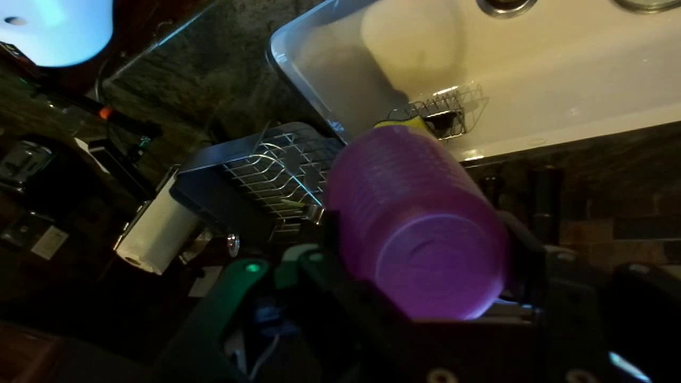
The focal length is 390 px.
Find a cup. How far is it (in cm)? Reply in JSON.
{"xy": [404, 175], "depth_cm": 14.7}
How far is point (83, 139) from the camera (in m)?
1.228
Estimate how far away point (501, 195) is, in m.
0.822
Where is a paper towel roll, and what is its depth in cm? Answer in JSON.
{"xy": [156, 229], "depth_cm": 107.5}
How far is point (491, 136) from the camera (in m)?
0.784
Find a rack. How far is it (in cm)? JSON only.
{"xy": [229, 153], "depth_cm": 84.5}
